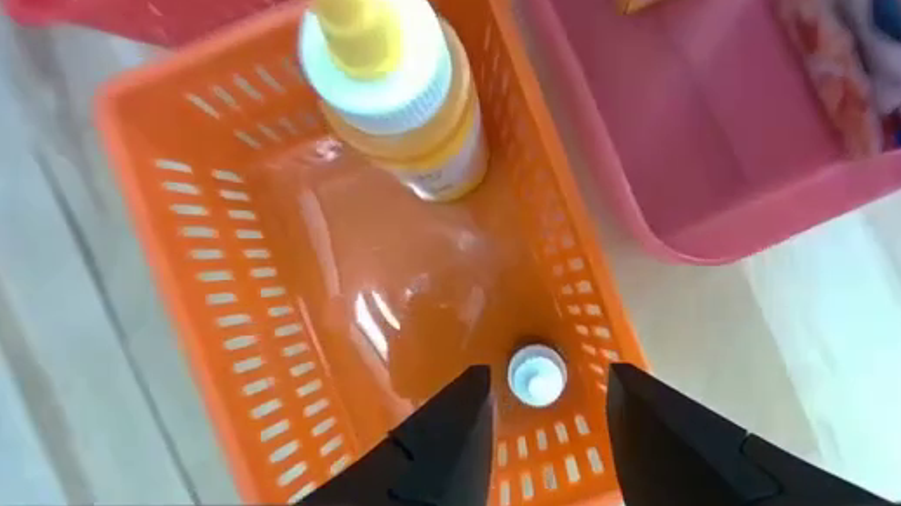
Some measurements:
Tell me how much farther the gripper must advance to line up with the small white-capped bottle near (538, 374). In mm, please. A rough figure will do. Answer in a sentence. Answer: That'd be 47 mm.
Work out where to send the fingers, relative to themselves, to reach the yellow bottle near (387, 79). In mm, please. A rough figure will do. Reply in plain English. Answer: About 34 mm to the left, 57 mm up and 20 mm forward.
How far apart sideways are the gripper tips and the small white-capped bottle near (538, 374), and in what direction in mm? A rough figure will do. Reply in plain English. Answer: 3 mm to the left to line up with the small white-capped bottle near (538, 374).
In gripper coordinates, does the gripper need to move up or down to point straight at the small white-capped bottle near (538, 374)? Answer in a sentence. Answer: For pointing at the small white-capped bottle near (538, 374), the required vertical shift in the gripper's own frame is down.
